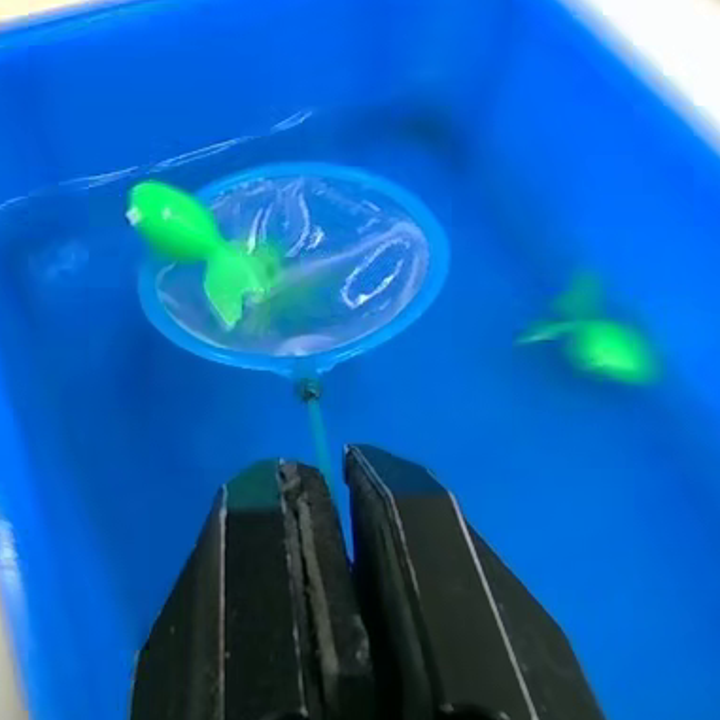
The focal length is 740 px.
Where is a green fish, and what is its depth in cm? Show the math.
Pixel: (603, 348)
Edges: (554, 307), (630, 383)
Size in pixels = sqrt((630 - 554)^2 + (383 - 307)^2) = 107 px
Real size: about 3.0 cm
Depth = focal length * real size / size in pixels = 740 * 3.0 / 107 = 20.7 cm
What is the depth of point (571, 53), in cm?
19.9
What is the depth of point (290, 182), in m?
0.197
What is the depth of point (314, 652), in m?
0.062
